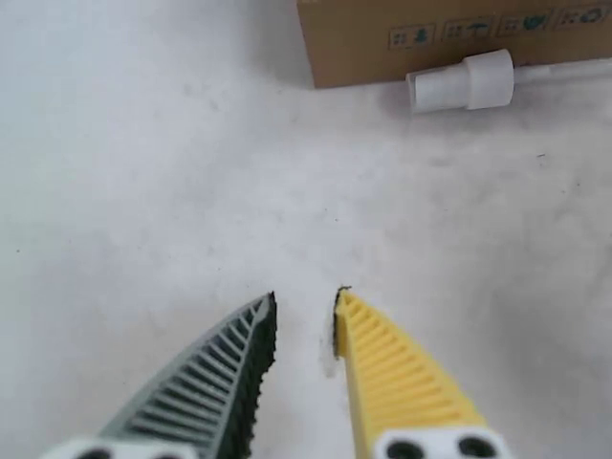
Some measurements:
From the lens, the cardboard box near (382, 42) is about 0.185 m away.
The estimated depth of the worktop near (143, 191) from the camera is 0.210 m.
Relative to pixel (183, 382), pixel (375, 300) is further back by 0.083 m.
The distance between the camera and pixel (475, 361) comes out to 0.162 m.
Measured from the camera, pixel (72, 96) is 0.239 m away.
